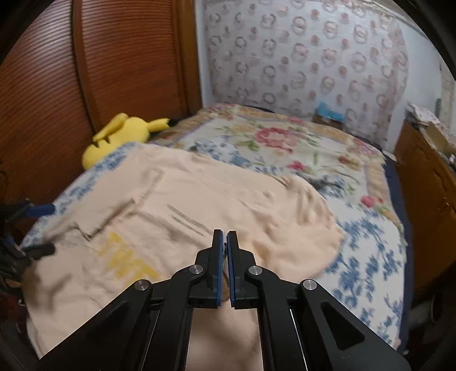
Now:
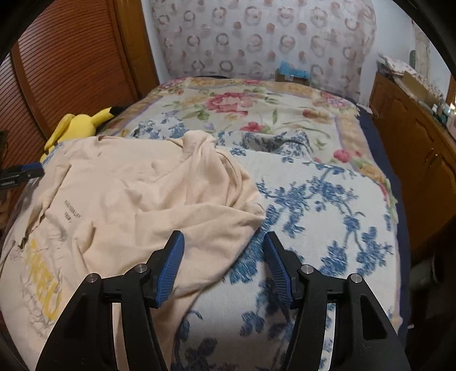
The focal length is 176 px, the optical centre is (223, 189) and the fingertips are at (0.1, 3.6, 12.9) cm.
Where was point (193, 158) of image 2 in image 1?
[303, 196]
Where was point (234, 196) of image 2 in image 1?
[328, 225]
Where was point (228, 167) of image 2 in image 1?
[324, 206]
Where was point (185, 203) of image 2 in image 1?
[301, 225]
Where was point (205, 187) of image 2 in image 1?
[315, 217]
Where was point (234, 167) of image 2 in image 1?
[326, 206]
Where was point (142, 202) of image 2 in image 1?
[273, 220]
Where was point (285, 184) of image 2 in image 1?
[348, 220]
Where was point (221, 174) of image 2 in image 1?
[322, 210]
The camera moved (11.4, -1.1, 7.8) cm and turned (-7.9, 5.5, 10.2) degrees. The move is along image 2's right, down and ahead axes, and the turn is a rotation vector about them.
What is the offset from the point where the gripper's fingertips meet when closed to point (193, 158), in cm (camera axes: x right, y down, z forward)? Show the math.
Match in image 1: (303, 196)
Lens distortion: too large to triangulate
Depth by eye ≈ 16.2 cm
Right of the camera = (x - centre x) × depth / focal length = (193 - 223) × 16.2 / 176 = -2.8 cm
Down from the camera = (y - centre y) × depth / focal length = (158 - 189) × 16.2 / 176 = -2.9 cm
Offset = (right, down, depth) - fingertips = (-2.8, -2.9, 16.2) - (0.1, 3.6, 12.9) = (-2.9, -6.5, 3.3) cm
Between the fingers? no
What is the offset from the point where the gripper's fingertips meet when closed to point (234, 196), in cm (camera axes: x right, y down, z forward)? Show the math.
Match in image 1: (328, 225)
Lens distortion: too large to triangulate
Depth by eye ≈ 13.8 cm
Right of the camera = (x - centre x) × depth / focal length = (234 - 223) × 13.8 / 176 = 0.9 cm
Down from the camera = (y - centre y) × depth / focal length = (196 - 189) × 13.8 / 176 = 0.5 cm
Offset = (right, down, depth) - fingertips = (0.9, 0.5, 13.8) - (0.1, 3.6, 12.9) = (0.8, -3.1, 0.9) cm
Between the fingers? no
